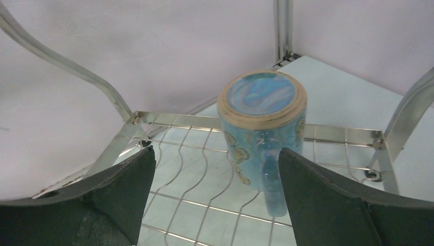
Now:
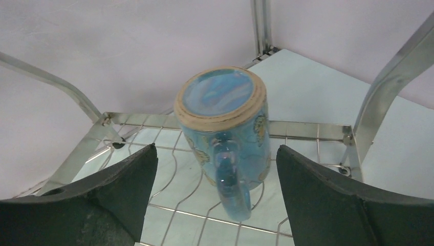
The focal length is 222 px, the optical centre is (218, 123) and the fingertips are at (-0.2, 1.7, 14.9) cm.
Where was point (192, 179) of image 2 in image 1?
[221, 178]
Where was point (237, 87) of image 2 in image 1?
[278, 90]
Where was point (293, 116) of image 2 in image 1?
[317, 120]
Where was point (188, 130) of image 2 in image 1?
[232, 128]
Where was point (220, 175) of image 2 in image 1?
[264, 170]
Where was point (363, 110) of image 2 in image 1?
[396, 116]
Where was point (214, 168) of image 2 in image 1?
[255, 165]
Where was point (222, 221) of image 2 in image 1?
[255, 218]
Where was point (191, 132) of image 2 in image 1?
[235, 131]
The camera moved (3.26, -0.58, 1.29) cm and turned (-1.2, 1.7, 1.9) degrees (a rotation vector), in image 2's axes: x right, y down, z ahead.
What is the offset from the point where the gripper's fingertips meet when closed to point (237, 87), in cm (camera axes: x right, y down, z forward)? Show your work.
In image 1: (278, 90)
Lens distortion: small
With the camera's turn undone = (278, 90) rotated by (1.2, -1.7, -1.9) degrees = (270, 84)
Parallax in x = 270 - 237 = 33 px
Pixels from centre = 270 - 218 = 52 px
Depth = (focal length × move right - pixels from centre × move ahead) / parallax = (222 × 3.26 - 52 × 1.29) / 33 = (723.72 - 67.08) / 33 = 656.64 / 33 = 19.9 cm
Right of the camera = (x - centre x) × depth / focal length = (237 - 218) × 19.9 / 222 = 1.7 cm
Down from the camera = (y - centre y) × depth / focal length = (87 - 123) × 19.9 / 222 = -3.2 cm
From the fingertips = (right, down, depth) - fingertips = (1.7, -3.2, 19.9) - (-0.2, 1.7, 14.9) = (1.9, -4.9, 5.0) cm
Between the fingers? no
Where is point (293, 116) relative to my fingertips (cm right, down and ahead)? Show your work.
In image 1: (317, 120)
Lens distortion: small, but the parallax is too slight for a reliable depth
Estimated depth ≈ 37.5 cm
Right of the camera = (x - centre x) × depth / focal length = (293 - 218) × 37.5 / 222 = 12.7 cm
Down from the camera = (y - centre y) × depth / focal length = (116 - 123) × 37.5 / 222 = -1.2 cm
From the fingertips = (right, down, depth) - fingertips = (12.7, -1.2, 37.5) - (-0.2, 1.7, 14.9) = (12.9, -2.9, 22.6) cm
Between the fingers? no
